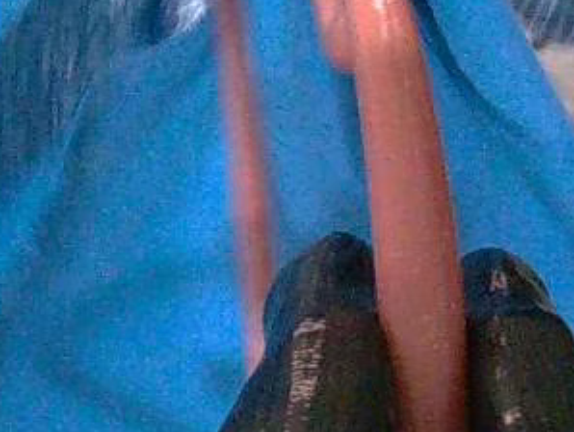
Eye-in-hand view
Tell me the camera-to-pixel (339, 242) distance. around 84 millimeters
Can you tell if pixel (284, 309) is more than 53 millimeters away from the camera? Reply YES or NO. YES
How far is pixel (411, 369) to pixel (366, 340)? around 5 millimeters
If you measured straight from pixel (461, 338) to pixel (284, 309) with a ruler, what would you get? around 17 millimeters
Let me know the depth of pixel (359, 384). around 65 millimeters
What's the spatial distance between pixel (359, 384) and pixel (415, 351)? around 8 millimeters
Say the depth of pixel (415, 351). around 70 millimeters
